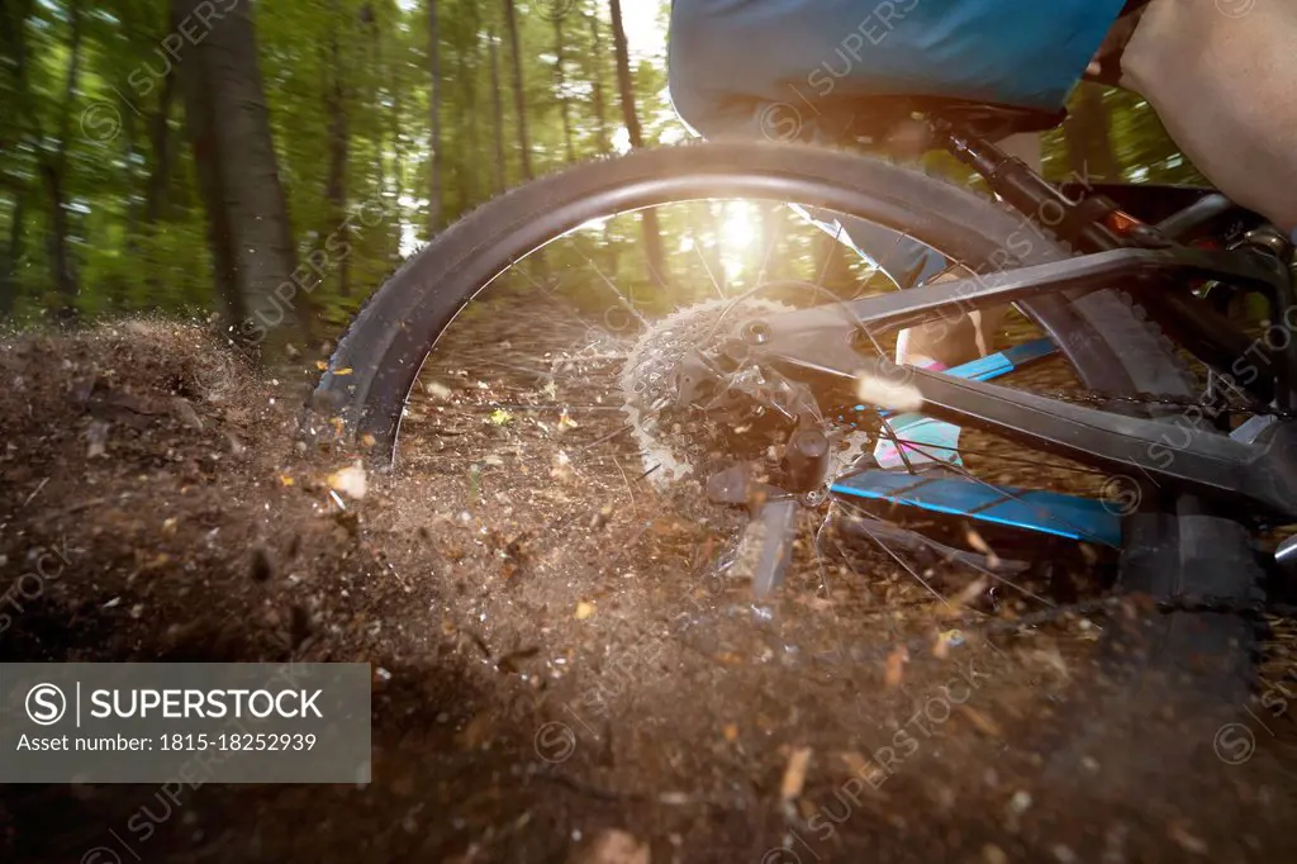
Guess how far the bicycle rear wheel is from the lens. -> 0.624 meters.
